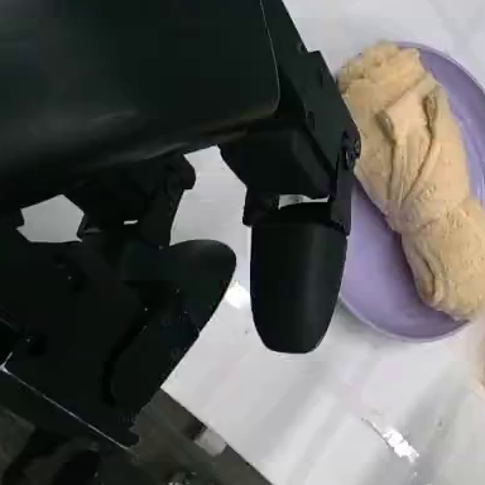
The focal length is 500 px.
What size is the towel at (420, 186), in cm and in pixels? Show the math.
Actual size ≈ 18.5 cm
Opposite edges: (367, 50), (473, 318)
Size in pixels = √((473 - 367)² + (318 - 50)²) = 288 px
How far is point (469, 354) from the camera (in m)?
0.381
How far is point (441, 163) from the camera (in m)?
0.292
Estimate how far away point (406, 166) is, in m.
0.291
